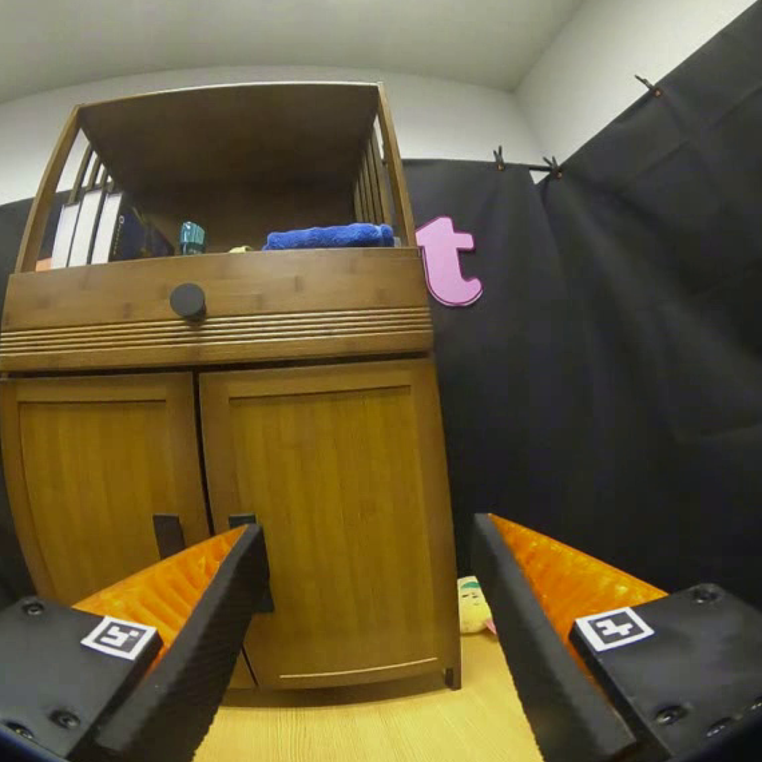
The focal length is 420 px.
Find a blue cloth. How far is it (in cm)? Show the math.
Position in the image: (349, 235)
Edge pixels: (266, 238), (392, 234)
Size in the image = √((392 − 266)² + (238 − 234)²) = 126 px
Physical size ≈ 17.8 cm
Depth = focal length × physical size ÷ size in the image = 420 × 17.8 ÷ 126 = 59.3 cm
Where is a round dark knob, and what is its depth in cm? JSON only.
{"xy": [189, 296], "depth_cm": 45.5}
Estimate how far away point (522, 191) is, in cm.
137.4
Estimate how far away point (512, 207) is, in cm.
138.9
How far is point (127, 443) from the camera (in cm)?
45.1
